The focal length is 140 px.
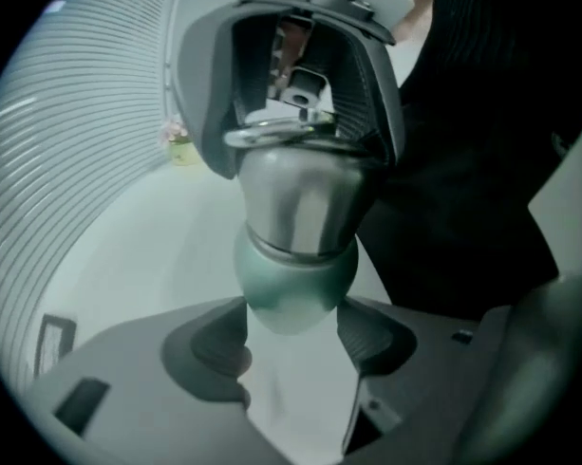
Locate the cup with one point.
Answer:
[296,195]

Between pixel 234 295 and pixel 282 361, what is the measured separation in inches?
3.09

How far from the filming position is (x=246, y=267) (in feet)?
0.217

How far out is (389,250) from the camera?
163 mm

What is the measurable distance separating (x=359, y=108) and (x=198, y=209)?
0.907 feet

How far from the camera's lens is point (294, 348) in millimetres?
109

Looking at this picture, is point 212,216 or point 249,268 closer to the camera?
point 249,268

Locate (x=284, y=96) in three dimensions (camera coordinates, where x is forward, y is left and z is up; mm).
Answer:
(108, 7, 135)

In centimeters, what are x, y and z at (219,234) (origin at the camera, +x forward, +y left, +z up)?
(19.8, 10.5, -0.4)

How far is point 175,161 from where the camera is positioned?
15.50 inches

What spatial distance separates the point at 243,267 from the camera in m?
0.066

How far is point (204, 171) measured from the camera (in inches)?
14.59

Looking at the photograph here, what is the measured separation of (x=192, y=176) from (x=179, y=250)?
0.942 ft

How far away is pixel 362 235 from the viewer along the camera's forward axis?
0.209 metres

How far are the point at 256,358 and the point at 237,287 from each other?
0.240ft

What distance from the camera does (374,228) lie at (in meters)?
0.188

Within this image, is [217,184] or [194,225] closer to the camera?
[194,225]

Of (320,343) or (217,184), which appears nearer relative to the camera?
(320,343)
